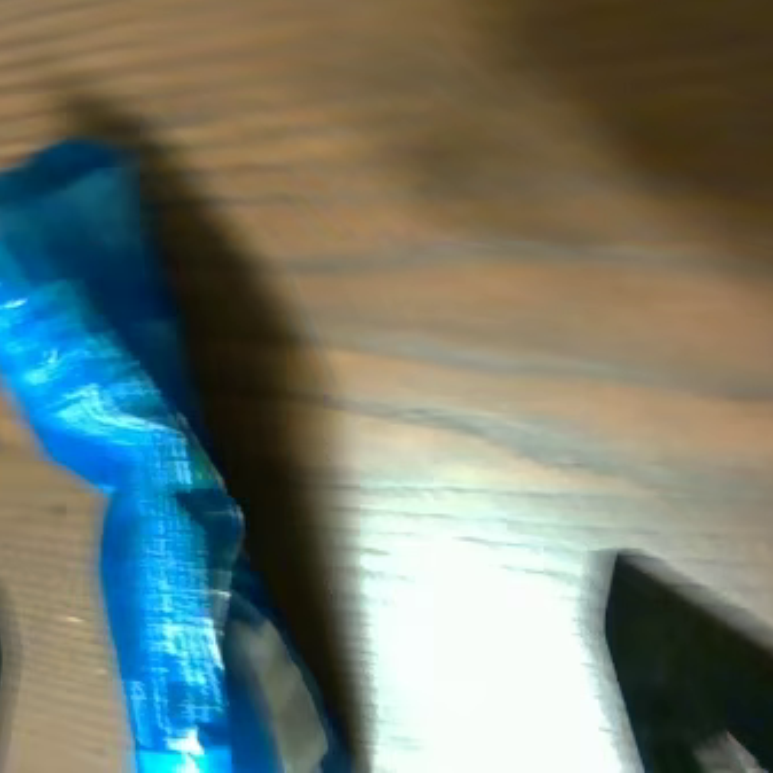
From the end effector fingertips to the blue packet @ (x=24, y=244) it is 11 centimeters.
